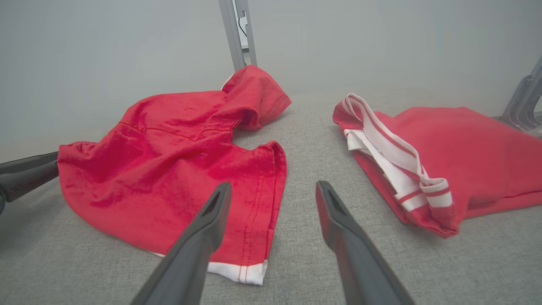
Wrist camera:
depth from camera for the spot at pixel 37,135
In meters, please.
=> It's about 0.714 meters away.
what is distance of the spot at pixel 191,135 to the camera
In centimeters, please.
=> 27.4 centimeters or so.
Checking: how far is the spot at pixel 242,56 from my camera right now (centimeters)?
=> It's roughly 62.5 centimeters from the lens.
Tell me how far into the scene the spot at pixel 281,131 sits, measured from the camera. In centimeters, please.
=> About 28.4 centimeters from the camera.
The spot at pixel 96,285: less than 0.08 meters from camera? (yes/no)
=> no
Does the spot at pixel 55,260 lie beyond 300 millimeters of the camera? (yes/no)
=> no
